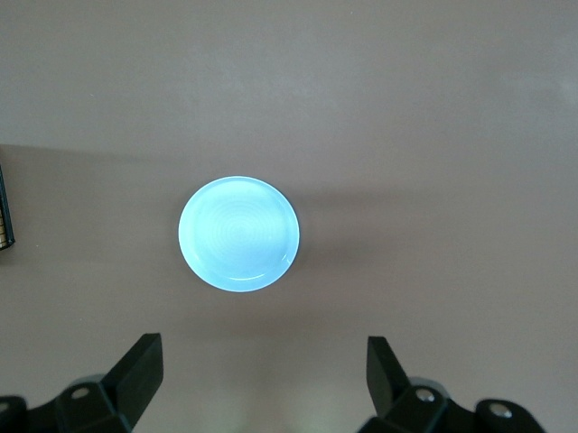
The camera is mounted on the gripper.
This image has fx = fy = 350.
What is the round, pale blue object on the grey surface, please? A plate
In this picture, how far from the camera is pixel (401, 147), in mm? around 534mm
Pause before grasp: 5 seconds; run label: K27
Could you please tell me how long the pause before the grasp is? 5 seconds
How far off is pixel (278, 229) from the plate at (238, 234), in mm? around 64mm
What distance is the plate at (238, 234) from the camera at, in mm? around 555mm
Estimate depth: pixel (278, 229). I need it in mm. around 554mm
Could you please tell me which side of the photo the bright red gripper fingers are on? The gripper fingers are black, not bright red, and they are at the bottom on both the left and right.
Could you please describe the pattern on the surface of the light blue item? Fine concentric rings
